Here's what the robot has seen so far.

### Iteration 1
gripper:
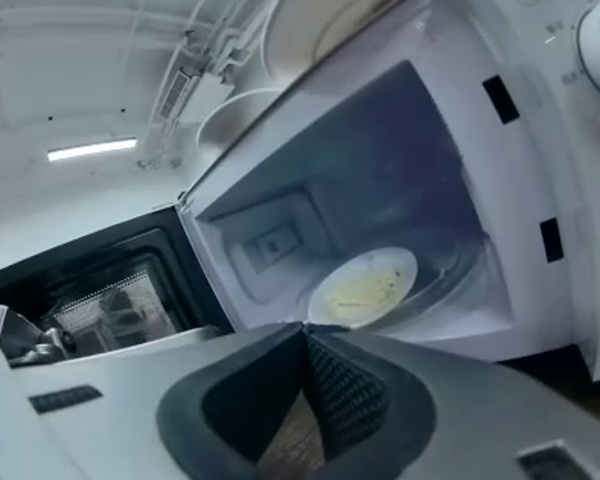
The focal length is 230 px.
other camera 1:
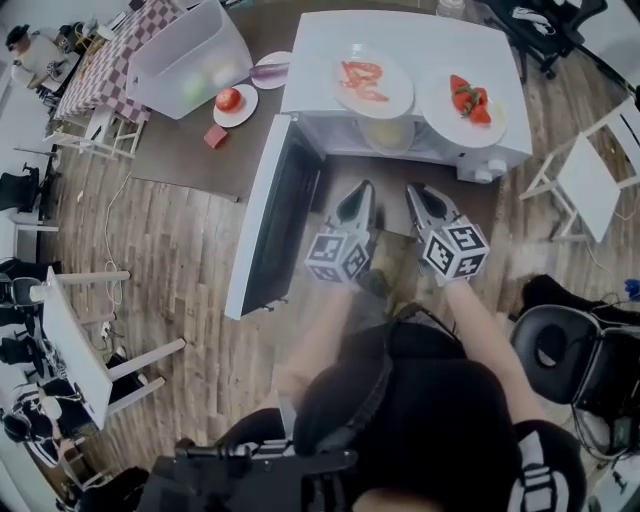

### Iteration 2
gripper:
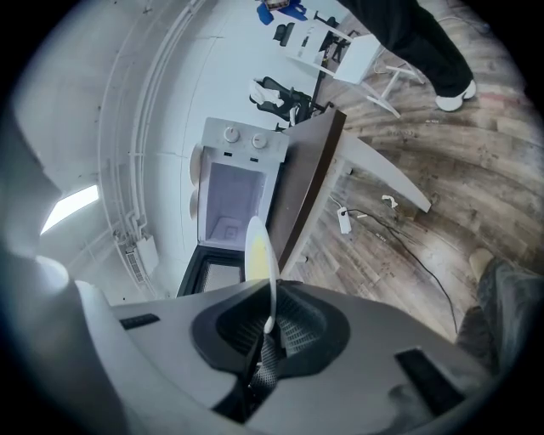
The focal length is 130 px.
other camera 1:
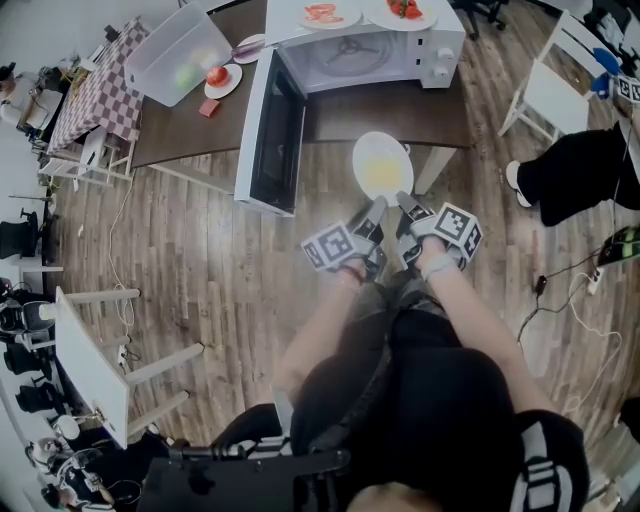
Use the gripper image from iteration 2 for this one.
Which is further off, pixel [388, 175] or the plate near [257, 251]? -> Pixel [388, 175].
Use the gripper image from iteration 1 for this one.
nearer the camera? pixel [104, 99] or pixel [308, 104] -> Pixel [308, 104].
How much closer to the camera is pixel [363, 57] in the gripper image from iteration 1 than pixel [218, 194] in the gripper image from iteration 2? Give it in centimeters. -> 48.7 cm.
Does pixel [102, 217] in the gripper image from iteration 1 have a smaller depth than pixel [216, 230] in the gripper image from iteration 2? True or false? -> False.
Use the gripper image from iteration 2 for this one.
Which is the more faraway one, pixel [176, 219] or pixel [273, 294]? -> Pixel [176, 219].
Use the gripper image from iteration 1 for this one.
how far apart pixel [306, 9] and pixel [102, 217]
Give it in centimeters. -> 439.7 cm.
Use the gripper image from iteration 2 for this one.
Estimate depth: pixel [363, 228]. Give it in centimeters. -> 81.9 cm.
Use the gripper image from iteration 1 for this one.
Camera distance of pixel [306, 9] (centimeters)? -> 8.0 cm.
